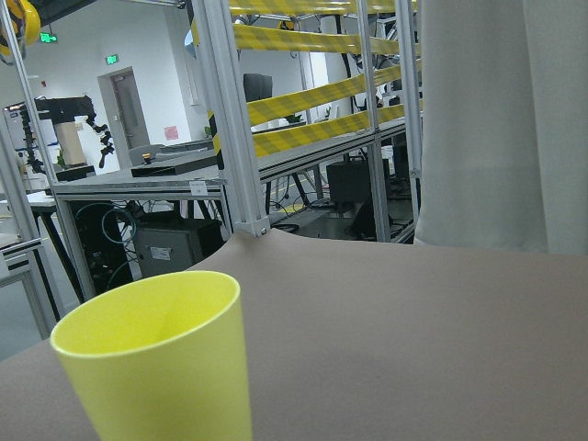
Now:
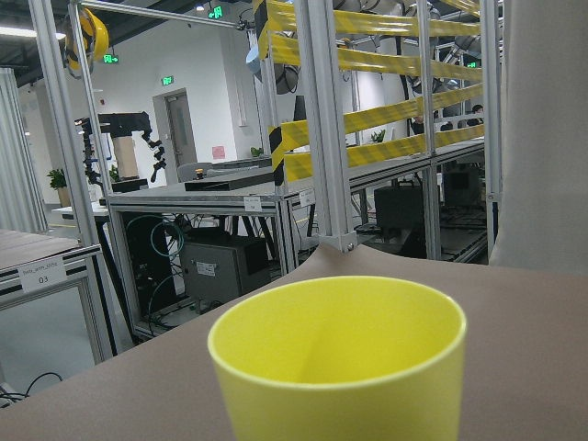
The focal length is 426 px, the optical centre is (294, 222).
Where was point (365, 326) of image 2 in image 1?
[199, 305]
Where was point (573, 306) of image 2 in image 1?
[425, 273]
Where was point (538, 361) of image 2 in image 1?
[379, 320]
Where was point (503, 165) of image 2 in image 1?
[422, 144]
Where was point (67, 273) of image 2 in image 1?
[9, 268]
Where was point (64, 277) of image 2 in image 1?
[7, 272]
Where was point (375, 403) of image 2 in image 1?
[159, 355]
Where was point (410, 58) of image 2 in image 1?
[349, 36]
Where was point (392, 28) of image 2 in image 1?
[330, 7]
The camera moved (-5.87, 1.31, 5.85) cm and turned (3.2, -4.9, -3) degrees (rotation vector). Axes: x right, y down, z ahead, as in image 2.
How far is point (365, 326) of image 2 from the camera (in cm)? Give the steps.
In image 1: (199, 305)
Lens distortion: small
With the camera's turn undone = (199, 305) rotated by (-3.2, 4.9, 3) degrees = (231, 324)
Disparity in x = 231 − 365 = -134 px
Pixels from centre = 231 − 294 = -63 px
Depth = (focal length × move right − pixels from centre × move ahead) ÷ disparity = (426 × (-5.87) − (-63) × 5.85) ÷ (-134) = (-2500.62 − (-368.55)) ÷ (-134) = -2132.07 ÷ (-134) = 15.9 cm
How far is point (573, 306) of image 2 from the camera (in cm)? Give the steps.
In image 1: (425, 273)
Lens distortion: small
With the camera's turn undone = (425, 273) rotated by (-3.2, 4.9, 3) degrees = (464, 307)
Disparity in x = 464 − 573 = -109 px
Pixels from centre = 464 − 294 = 170 px
Depth = (focal length × move right − pixels from centre × move ahead) ÷ disparity = (426 × (-5.87) − 170 × 5.85) ÷ (-109) = (-2500.62 − 994.5) ÷ (-109) = -3495.12 ÷ (-109) = 32.1 cm
